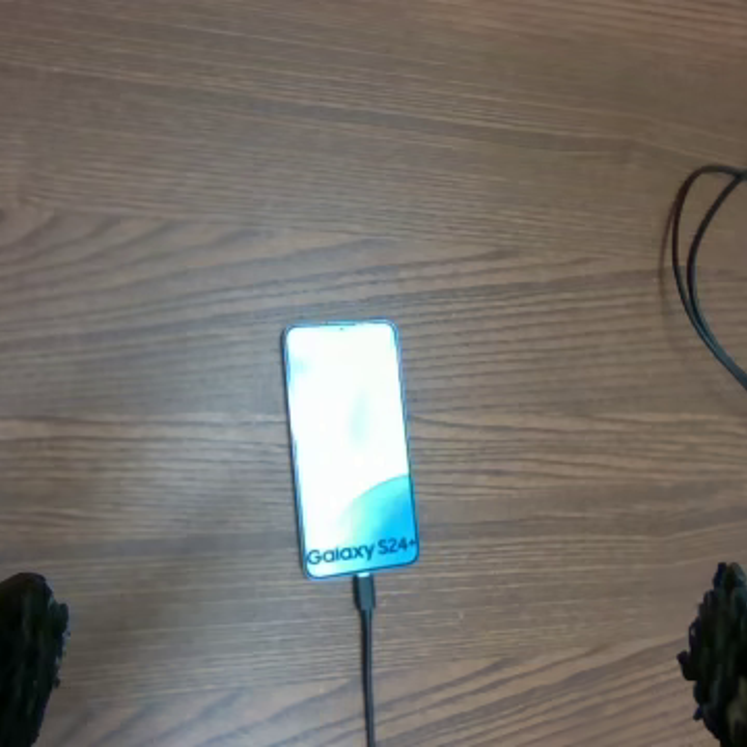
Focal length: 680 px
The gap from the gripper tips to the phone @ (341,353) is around 342 mm.
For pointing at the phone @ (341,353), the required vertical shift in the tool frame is down.
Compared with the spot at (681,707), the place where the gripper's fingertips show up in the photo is higher.
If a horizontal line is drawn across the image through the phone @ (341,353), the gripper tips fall below it.
